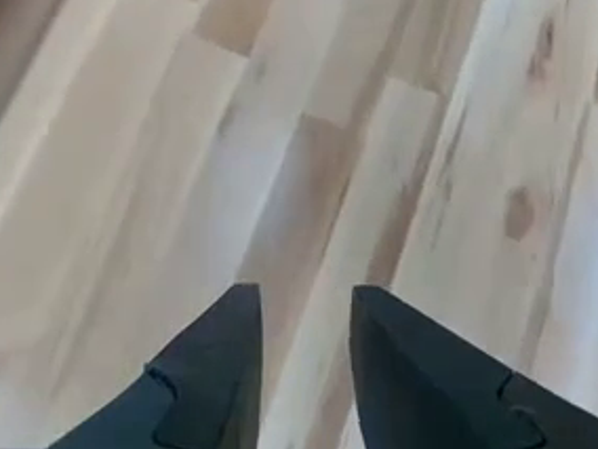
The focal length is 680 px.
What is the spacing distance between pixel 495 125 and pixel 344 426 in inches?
8.60

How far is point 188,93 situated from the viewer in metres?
0.415

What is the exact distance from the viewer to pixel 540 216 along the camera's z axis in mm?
452

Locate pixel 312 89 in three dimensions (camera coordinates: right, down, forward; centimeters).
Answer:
(0.8, -8.6, 43.4)

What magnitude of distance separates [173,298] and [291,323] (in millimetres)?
70

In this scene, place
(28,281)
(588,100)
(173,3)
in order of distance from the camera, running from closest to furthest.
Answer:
(28,281) → (173,3) → (588,100)

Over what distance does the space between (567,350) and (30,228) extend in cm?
33.2

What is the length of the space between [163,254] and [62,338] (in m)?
0.072

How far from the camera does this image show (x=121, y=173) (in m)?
0.395

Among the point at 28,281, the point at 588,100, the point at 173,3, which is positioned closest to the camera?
the point at 28,281

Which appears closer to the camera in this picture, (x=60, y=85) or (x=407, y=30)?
(x=60, y=85)

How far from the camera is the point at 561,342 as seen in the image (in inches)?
17.20

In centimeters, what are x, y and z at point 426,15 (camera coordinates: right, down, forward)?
(8.6, -14.2, 46.5)

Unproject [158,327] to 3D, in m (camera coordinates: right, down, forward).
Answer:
(-0.079, 0.058, 0.382)

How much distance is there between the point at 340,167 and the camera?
428 millimetres

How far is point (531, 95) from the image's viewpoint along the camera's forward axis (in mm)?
470

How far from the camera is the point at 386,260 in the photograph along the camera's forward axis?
0.422 meters

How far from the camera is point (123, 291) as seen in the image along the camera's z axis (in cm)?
38.2

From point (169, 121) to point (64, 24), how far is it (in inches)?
3.50

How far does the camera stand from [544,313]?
43.8 cm

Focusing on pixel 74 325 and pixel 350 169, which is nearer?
pixel 74 325

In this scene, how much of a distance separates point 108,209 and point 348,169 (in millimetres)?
148
